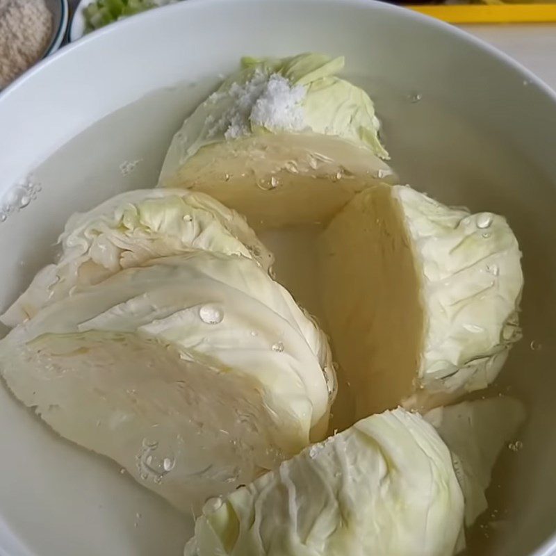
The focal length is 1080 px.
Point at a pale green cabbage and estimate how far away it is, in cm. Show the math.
Location: (417, 297)
Opposite edges: (398, 187), (436, 404)
Apparent size = √((436 - 398)² + (404 - 187)²) = 220 px
Real size ≈ 13.0 cm
Depth = focal length · real size / apparent size = 1080 · 13.0 / 220 = 63.8 cm
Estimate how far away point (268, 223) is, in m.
0.71
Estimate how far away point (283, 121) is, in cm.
65.1
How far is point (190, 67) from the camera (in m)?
0.74
